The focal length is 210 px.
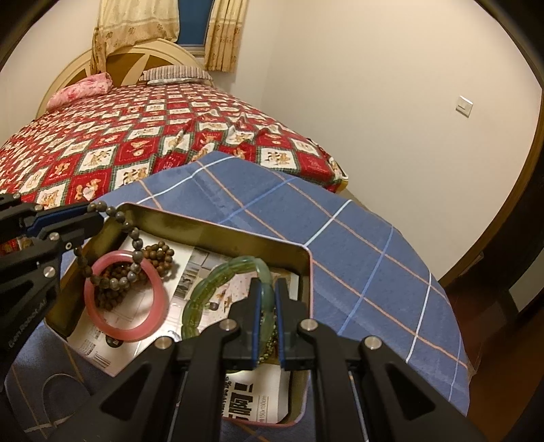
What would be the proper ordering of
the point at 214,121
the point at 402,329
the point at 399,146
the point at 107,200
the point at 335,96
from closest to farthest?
the point at 402,329 → the point at 107,200 → the point at 214,121 → the point at 399,146 → the point at 335,96

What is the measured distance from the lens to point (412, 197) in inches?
39.76

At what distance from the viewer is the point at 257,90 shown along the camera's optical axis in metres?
2.023

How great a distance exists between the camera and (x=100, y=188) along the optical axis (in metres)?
0.260

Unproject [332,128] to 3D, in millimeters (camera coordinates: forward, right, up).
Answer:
(1413, 518, 800)

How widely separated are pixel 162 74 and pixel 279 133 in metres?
1.527

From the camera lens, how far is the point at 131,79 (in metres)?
1.244

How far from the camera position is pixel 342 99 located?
1.237m

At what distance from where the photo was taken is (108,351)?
11.5 cm

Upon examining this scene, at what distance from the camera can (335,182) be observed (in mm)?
497

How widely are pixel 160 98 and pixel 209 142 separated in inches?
29.80

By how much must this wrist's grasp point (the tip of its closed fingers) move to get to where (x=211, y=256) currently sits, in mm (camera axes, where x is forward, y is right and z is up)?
(83, -58, 11)

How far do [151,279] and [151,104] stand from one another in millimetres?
918

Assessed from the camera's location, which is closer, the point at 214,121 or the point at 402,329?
the point at 402,329

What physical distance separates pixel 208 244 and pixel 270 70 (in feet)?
8.029

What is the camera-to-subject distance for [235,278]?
20.1 centimetres

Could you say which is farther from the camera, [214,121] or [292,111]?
[292,111]

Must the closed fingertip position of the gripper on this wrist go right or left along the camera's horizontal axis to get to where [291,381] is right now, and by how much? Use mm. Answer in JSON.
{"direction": "right", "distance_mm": 20}

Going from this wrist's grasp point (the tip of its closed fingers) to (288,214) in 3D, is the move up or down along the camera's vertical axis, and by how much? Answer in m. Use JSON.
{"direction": "up", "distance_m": 0.061}

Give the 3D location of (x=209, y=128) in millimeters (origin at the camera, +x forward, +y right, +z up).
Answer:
(447, -135, 251)

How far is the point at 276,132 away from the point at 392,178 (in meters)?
0.956

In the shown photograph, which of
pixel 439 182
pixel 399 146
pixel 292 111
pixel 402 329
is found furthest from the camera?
pixel 292 111

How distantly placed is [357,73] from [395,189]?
860 millimetres

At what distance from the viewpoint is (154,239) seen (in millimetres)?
209

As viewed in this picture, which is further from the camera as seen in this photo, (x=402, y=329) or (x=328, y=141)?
(x=328, y=141)

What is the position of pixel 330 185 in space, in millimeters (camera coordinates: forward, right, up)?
(496, 163, 117)

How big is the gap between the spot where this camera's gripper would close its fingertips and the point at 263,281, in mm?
17
